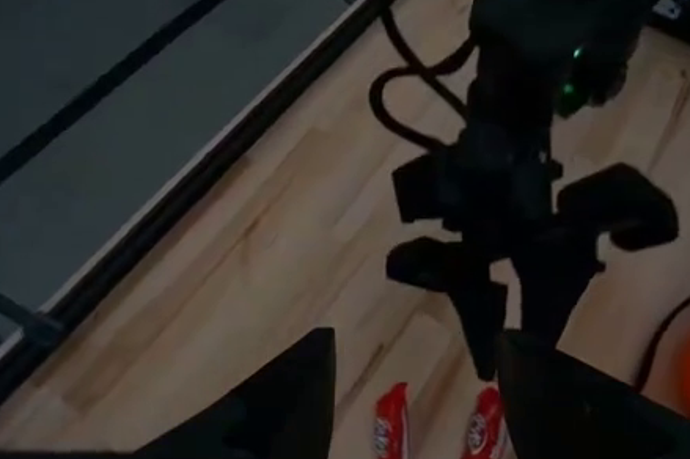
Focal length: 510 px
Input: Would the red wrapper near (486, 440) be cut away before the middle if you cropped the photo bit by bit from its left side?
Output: no
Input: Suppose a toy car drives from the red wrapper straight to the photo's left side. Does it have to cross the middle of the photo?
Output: yes
